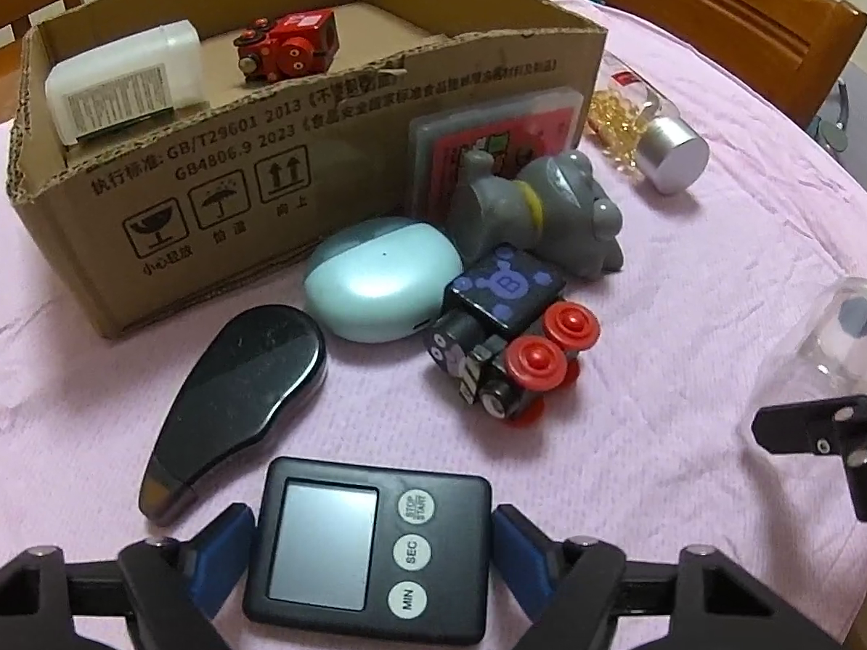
The vertical direction in the picture that takes the cardboard box at 206,189 to the red toy train at 290,44 is up.
Moving the white container at 123,84 over to the black timer requires a horizontal shift in the frame to the right.
The white container at 123,84 lies, in relation to the red toy train at 290,44, on the left side of it in the image.
